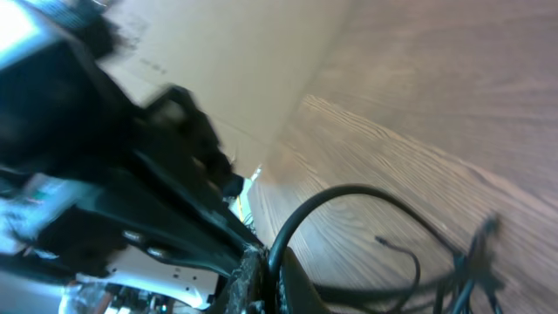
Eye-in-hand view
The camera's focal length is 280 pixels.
closest to lens, the surface at <449, 42> or the surface at <216, 218> = the surface at <216, 218>
the surface at <210, 194> depth estimate = 12 centimetres
sensor-to-surface at <448, 37> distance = 50 centimetres
depth to the surface at <455, 28> = 49 centimetres
